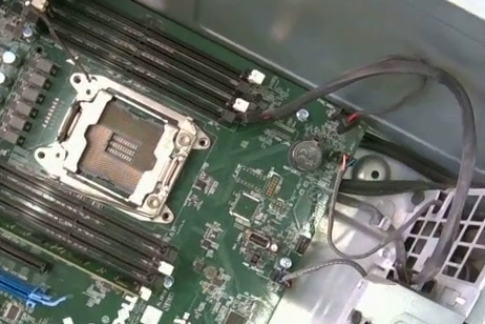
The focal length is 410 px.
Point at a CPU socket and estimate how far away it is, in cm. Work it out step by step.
Location: (123, 146)
Endpoints: (64, 120), (177, 175)
Apparent span = √((177 − 64)² + (175 − 120)²) = 126 px
True span ≈ 8.4 cm
Depth = focal length × true span / apparent span = 410 × 8.4 / 126 = 27.3 cm
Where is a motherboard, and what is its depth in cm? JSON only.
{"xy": [76, 204], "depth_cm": 27.8}
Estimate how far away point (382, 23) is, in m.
0.18
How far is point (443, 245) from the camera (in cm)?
20.6
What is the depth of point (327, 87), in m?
0.20
